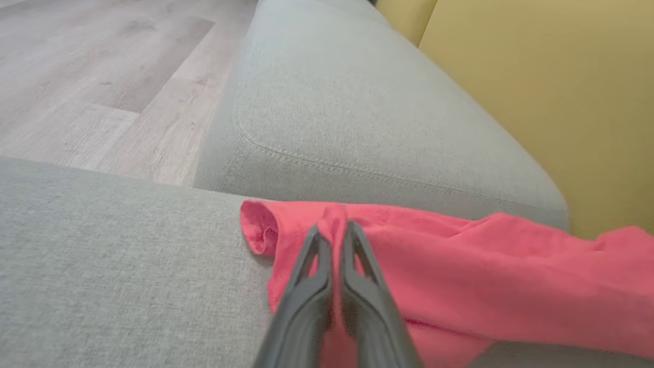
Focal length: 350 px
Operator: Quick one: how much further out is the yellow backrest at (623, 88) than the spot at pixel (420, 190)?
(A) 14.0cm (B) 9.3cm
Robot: (B) 9.3cm
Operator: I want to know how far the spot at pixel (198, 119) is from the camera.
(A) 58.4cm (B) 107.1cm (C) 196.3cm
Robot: (B) 107.1cm
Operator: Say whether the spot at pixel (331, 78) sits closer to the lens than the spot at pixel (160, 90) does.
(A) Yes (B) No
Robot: (A) Yes
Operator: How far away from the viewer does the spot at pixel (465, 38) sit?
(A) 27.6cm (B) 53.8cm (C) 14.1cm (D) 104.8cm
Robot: (D) 104.8cm
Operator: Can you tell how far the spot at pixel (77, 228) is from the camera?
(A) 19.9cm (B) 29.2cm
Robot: (A) 19.9cm
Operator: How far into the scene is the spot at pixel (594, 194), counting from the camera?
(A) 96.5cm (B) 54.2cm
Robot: (B) 54.2cm
